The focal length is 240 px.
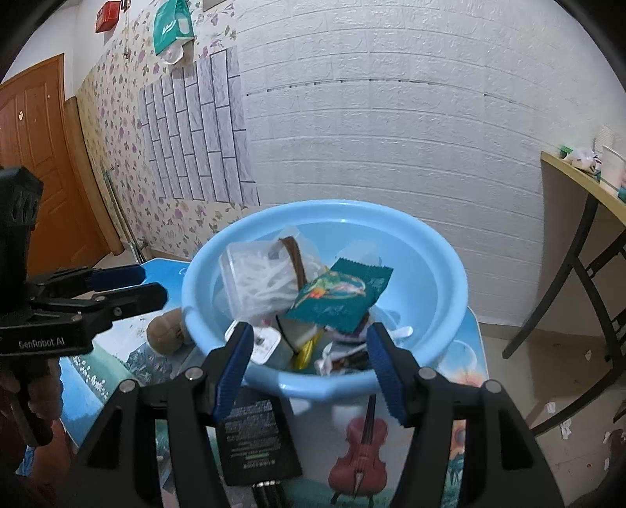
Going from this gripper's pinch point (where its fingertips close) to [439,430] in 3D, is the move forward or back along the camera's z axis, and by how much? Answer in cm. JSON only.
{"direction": "back", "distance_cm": 8.2}

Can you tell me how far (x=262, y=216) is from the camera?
0.950ft

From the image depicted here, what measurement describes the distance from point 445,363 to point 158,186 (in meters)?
1.276

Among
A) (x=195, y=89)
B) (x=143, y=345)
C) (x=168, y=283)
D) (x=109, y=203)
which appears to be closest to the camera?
(x=143, y=345)

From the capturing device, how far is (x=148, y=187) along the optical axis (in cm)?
101.8

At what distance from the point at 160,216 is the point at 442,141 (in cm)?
131.0

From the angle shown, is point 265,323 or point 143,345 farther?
point 143,345

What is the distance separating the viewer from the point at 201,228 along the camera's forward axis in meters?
1.033

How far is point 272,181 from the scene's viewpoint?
2.450 feet

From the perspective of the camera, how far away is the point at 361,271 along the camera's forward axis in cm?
17.1

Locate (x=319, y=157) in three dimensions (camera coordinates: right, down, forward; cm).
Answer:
(2.6, -30.1, 64.1)

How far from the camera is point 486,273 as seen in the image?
627 millimetres

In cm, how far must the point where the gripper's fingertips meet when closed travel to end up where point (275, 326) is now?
4.0

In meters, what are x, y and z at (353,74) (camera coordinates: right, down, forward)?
(0.109, -0.471, 0.459)

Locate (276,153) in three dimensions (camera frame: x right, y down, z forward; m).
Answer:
(-0.103, -0.335, 0.680)

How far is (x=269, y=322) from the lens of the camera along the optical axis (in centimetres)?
15.8

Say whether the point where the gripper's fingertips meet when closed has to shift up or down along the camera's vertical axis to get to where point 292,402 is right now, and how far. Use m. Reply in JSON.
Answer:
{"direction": "down", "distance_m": 0.088}

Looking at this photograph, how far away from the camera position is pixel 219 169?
0.795 m

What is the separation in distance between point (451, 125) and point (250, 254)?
0.578 metres

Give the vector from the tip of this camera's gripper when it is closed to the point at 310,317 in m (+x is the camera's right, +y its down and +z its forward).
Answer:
(-0.001, -0.004, 0.009)

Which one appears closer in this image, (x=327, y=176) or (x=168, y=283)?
(x=168, y=283)

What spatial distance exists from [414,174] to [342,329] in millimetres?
575

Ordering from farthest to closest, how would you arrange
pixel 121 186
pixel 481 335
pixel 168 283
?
1. pixel 121 186
2. pixel 481 335
3. pixel 168 283

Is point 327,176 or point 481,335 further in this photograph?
point 481,335

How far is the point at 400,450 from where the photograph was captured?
0.462 feet

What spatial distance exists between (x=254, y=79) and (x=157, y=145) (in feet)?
1.962

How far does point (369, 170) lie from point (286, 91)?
32.7 centimetres
